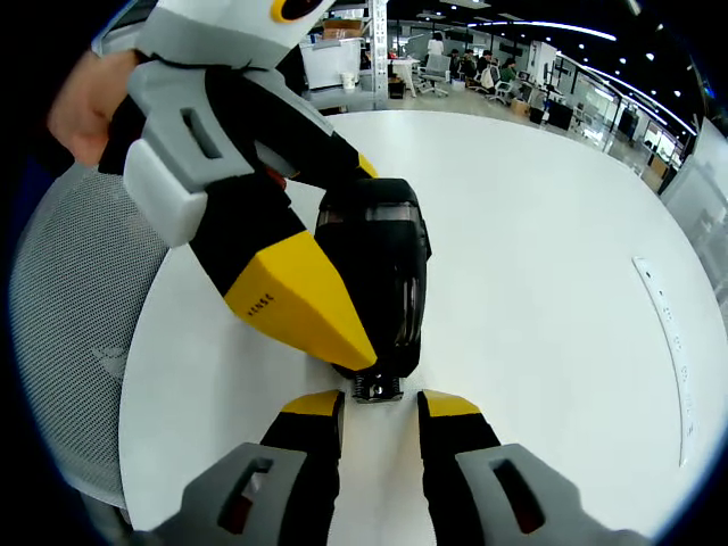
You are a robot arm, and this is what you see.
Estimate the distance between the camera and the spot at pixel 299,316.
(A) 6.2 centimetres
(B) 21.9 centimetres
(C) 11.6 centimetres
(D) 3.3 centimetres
A
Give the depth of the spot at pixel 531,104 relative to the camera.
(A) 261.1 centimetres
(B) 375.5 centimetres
A
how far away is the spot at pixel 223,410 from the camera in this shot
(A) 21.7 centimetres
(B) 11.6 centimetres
B
